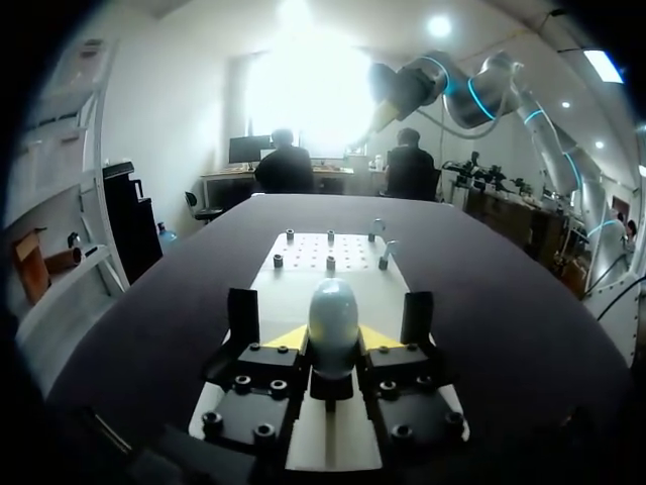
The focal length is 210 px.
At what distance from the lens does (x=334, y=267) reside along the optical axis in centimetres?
23.5

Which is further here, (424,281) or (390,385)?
(424,281)

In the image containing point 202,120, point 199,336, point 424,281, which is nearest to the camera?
point 199,336

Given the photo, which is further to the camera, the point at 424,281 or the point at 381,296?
the point at 424,281

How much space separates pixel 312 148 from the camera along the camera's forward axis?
2204 millimetres

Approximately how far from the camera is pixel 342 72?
2080 mm

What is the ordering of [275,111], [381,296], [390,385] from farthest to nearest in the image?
[275,111] > [381,296] > [390,385]

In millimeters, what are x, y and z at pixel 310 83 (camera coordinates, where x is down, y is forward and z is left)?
(-2160, 2183, 292)

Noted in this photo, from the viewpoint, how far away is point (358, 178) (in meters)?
2.443

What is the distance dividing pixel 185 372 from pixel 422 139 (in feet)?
10.050

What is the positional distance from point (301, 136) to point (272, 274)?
232.7 cm

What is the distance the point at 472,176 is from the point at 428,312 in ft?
6.883

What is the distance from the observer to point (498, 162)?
214.6 centimetres

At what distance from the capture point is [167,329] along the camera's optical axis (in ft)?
0.446

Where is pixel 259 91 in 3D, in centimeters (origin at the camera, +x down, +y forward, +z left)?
(-215.8, 223.7, 100.6)

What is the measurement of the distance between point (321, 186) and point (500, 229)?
1.761 meters

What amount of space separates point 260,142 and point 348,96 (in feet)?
4.194

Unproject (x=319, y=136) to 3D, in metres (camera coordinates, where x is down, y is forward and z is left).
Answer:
(-1.237, 2.158, 0.146)

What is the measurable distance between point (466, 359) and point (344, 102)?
290.9cm

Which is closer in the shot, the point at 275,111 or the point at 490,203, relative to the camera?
the point at 490,203

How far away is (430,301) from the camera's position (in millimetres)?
131

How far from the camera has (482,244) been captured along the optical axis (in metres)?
0.345

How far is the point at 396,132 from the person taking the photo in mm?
2391
